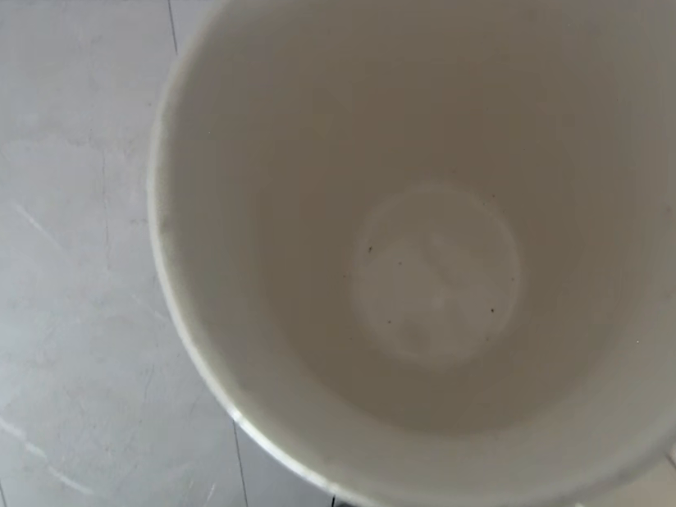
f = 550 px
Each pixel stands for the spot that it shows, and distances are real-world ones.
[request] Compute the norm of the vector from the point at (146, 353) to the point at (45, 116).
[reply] 286 mm
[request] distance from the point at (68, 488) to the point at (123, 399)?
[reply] 109 mm
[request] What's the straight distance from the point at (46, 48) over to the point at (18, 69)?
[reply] 33 mm
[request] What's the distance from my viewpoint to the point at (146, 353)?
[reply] 764 mm
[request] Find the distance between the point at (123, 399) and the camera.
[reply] 767 mm
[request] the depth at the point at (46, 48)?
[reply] 640 mm
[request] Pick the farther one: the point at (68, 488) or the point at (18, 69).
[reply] the point at (68, 488)
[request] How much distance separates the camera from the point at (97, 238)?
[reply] 707 mm
